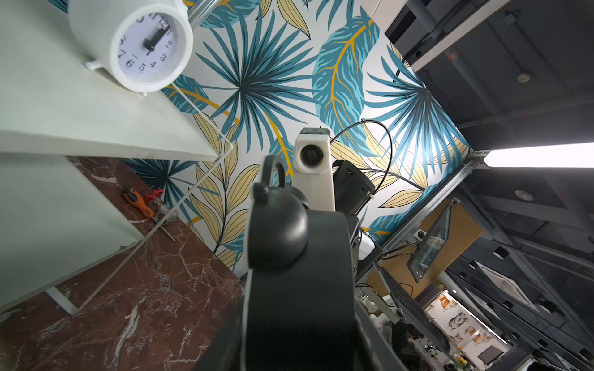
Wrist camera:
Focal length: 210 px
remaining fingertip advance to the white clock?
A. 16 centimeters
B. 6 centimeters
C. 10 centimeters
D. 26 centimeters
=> A
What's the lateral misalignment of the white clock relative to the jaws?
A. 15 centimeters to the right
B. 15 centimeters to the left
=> B
